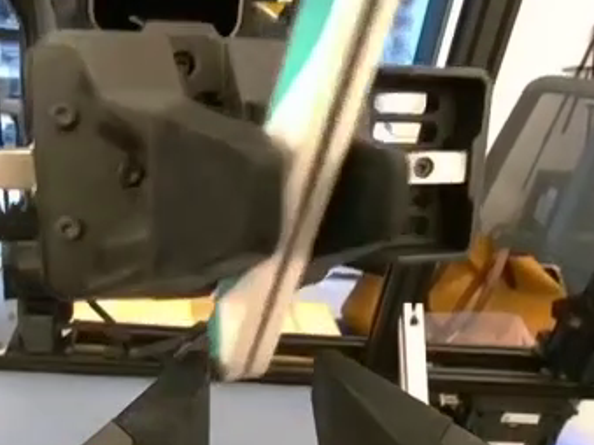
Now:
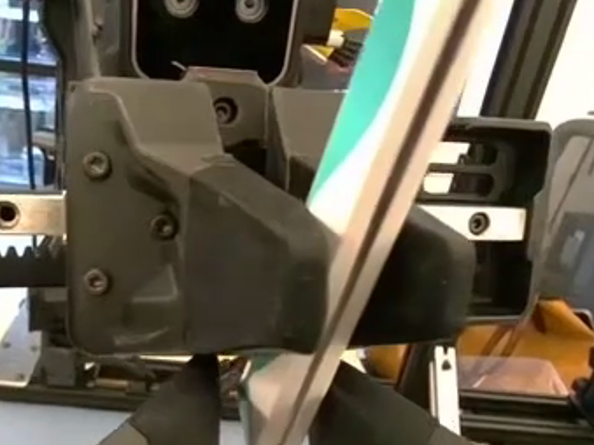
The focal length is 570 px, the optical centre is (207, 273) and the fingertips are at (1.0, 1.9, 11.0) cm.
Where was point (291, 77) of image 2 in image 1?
[245, 31]
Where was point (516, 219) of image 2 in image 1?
[457, 163]
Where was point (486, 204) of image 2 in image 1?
[430, 149]
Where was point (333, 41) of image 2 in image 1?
out of view
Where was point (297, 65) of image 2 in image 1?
[250, 21]
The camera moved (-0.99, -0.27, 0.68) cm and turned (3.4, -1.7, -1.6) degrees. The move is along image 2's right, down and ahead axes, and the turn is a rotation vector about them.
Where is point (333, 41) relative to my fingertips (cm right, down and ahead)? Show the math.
Same point in image 1: out of view, so can't triangulate
Depth by eye ≈ 16.7 cm
Right of the camera = (x - centre x) × depth / focal length = (333 - 207) × 16.7 / 570 = 3.7 cm
Down from the camera = (y - centre y) × depth / focal length = (41 - 273) × 16.7 / 570 = -6.8 cm
From the fingertips = (right, down, depth) - fingertips = (3.7, -6.8, 16.7) - (1.0, 1.9, 11.0) = (2.7, -8.7, 5.7) cm
Would closing now pinch that exact spot? no
